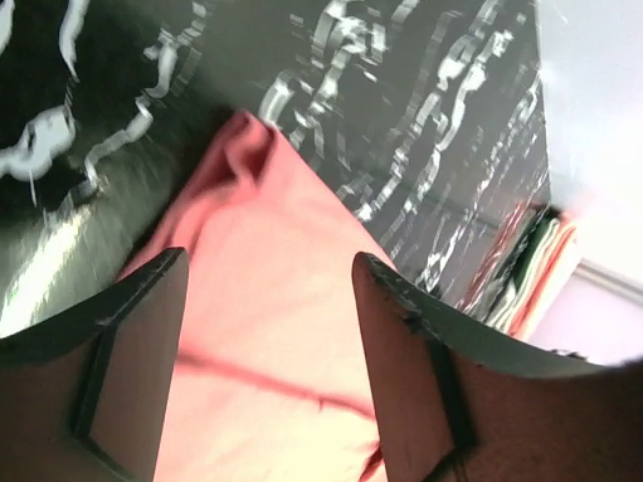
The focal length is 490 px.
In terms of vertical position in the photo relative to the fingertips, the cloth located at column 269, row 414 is further down.
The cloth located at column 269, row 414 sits 17.5 cm from the gripper's fingertips.
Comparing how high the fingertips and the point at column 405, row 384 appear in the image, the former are higher.
